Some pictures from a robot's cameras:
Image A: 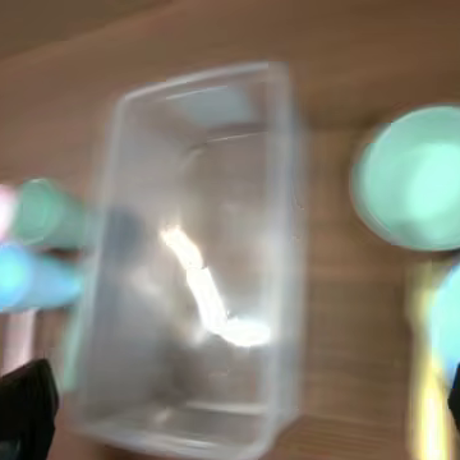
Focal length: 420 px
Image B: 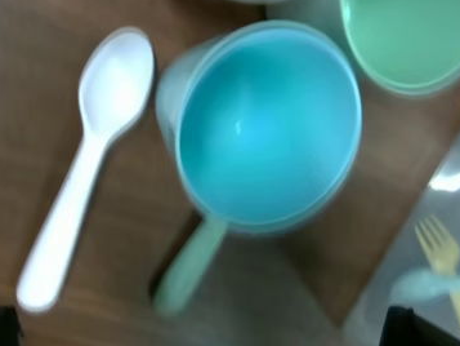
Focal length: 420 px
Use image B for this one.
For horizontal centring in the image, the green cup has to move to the left.
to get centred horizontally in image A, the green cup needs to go right.
